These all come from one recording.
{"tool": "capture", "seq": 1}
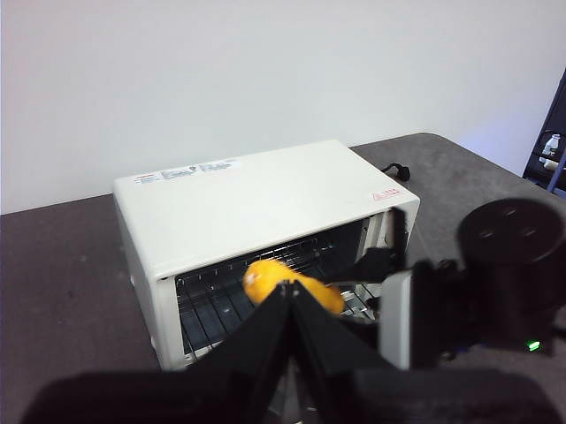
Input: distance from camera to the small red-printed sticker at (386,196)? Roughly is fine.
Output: The camera depth at the small red-printed sticker at (386,196) is 21 in.
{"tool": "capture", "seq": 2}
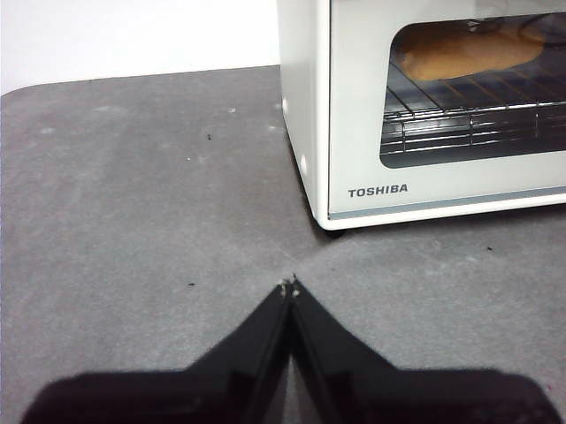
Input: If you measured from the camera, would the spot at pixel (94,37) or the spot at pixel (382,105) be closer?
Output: Comparing how far the spot at pixel (94,37) and the spot at pixel (382,105) are from the camera, the nearer is the spot at pixel (382,105).
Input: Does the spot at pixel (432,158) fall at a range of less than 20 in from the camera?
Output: Yes
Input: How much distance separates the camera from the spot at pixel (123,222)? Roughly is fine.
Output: The camera is separated from the spot at pixel (123,222) by 13 in.
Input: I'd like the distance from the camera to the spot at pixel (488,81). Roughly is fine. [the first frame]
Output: The depth of the spot at pixel (488,81) is 48 in.
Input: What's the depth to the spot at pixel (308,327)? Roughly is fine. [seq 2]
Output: The spot at pixel (308,327) sits 4 in from the camera.
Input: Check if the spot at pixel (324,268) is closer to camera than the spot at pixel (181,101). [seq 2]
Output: Yes
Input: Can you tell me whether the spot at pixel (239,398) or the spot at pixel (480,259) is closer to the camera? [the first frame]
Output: The nearer to the camera, of the spot at pixel (239,398) and the spot at pixel (480,259), is the spot at pixel (239,398).
